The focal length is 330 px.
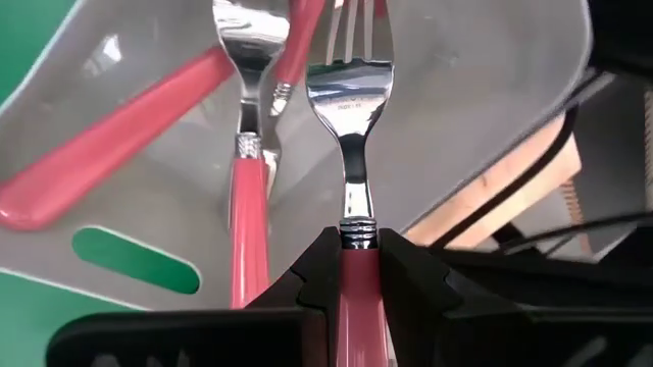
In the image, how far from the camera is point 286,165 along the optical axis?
204 millimetres

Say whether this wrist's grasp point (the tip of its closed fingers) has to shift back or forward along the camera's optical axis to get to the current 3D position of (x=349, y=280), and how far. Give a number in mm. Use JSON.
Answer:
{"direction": "back", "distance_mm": 21}

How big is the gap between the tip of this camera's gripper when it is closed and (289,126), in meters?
0.10

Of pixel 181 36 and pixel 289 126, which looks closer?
pixel 181 36

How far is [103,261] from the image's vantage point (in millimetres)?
206

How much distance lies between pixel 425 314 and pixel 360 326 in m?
0.03

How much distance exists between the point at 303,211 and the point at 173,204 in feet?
0.26

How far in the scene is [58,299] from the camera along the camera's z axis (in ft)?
0.70

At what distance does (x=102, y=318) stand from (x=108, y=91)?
0.509ft

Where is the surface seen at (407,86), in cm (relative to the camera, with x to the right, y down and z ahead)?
(4.7, -6.1, 20.0)

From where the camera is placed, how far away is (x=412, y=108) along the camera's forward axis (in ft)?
0.68

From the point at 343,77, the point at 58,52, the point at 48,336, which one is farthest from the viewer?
the point at 48,336

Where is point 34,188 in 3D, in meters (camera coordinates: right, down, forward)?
(-0.098, 0.000, 0.109)

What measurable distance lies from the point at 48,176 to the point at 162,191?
0.08 meters

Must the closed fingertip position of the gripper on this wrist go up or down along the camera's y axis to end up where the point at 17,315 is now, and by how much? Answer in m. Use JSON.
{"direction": "down", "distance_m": 0.064}

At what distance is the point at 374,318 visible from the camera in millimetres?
88

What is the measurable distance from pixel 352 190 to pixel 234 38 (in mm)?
73

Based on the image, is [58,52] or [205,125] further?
[205,125]

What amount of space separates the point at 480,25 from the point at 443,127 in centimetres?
5.9

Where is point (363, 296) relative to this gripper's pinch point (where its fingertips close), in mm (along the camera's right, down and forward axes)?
(-1, 10, -22)

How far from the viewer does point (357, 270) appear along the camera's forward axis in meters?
0.09

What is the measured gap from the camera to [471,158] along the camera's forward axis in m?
0.18

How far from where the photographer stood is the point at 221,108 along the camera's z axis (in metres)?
0.18

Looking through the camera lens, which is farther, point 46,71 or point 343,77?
point 46,71

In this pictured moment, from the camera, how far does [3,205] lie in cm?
10.6

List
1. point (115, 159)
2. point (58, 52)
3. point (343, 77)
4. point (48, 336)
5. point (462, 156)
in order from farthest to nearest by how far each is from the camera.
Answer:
point (48, 336) > point (462, 156) > point (58, 52) > point (115, 159) > point (343, 77)

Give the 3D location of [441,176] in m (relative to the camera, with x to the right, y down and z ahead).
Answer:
(0.062, -0.006, 0.182)
